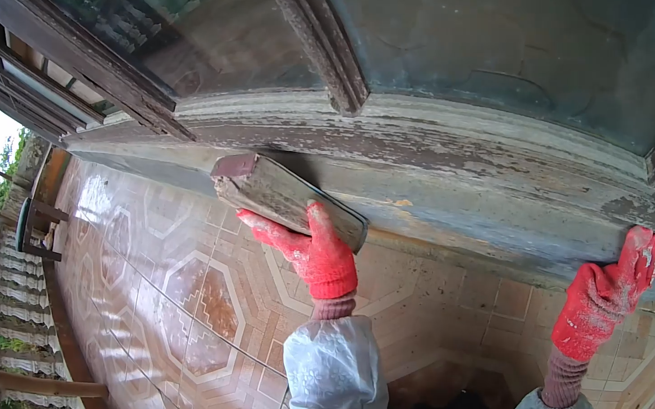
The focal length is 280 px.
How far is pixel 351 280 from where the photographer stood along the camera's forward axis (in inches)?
13.10

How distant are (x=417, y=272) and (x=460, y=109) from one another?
1.148ft

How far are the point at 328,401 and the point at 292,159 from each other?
0.301m

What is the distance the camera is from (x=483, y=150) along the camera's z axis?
0.491 ft

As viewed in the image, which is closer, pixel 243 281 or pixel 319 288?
pixel 319 288

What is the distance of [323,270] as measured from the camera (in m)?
0.305

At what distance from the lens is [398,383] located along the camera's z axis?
38.3 cm

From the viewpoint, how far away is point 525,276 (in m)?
0.352

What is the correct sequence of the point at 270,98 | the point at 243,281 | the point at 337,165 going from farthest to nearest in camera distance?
the point at 243,281 → the point at 337,165 → the point at 270,98

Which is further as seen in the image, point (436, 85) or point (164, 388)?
point (164, 388)

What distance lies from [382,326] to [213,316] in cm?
39.0

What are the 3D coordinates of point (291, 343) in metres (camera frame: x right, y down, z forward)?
(-0.047, 0.174, 0.316)

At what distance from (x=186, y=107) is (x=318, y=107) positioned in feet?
0.531

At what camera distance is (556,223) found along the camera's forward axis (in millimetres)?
184

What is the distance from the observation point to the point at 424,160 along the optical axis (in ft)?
0.628

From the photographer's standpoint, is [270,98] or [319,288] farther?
[319,288]

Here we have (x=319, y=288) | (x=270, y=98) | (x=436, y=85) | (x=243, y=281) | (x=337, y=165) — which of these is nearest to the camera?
(x=436, y=85)

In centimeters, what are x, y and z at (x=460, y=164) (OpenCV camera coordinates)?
(9.2, -2.9, 17.5)

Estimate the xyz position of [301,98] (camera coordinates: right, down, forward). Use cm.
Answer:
(-1.9, -7.5, 18.6)

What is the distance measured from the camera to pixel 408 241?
0.461m

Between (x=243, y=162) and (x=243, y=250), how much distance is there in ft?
1.252

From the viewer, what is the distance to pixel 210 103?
0.757ft

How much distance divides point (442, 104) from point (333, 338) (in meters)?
0.262
